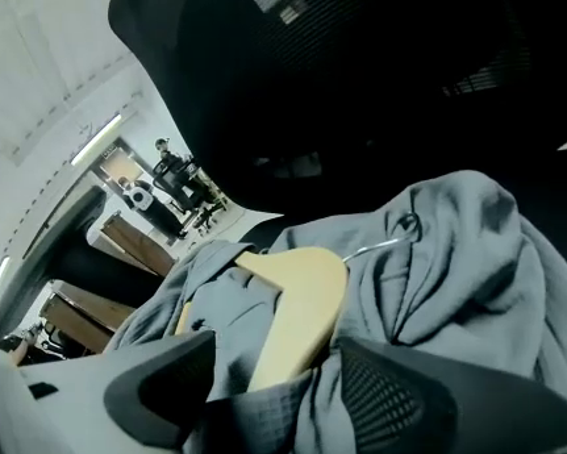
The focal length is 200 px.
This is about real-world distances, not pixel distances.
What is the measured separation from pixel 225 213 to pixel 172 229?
175.6 cm

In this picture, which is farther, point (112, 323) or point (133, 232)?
point (133, 232)

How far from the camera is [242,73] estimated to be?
7.35 inches

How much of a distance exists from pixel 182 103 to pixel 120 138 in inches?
182.48

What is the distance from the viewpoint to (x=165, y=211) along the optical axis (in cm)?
328.4

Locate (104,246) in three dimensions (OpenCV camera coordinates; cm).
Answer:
(-171.8, 15.4, 151.0)

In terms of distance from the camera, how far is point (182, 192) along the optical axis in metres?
2.413

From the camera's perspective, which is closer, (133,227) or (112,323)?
(112,323)

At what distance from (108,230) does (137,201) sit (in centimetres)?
156.9

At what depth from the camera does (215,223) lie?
8.555 ft

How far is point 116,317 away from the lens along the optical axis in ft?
4.715

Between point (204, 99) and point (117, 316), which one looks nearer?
point (204, 99)

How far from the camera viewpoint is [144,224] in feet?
11.933

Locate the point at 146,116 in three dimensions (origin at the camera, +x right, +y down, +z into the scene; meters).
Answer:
(-2.744, -2.302, 3.319)

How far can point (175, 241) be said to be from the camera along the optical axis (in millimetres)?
3847

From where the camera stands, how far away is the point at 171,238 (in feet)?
12.432

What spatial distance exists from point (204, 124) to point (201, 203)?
2.619 meters
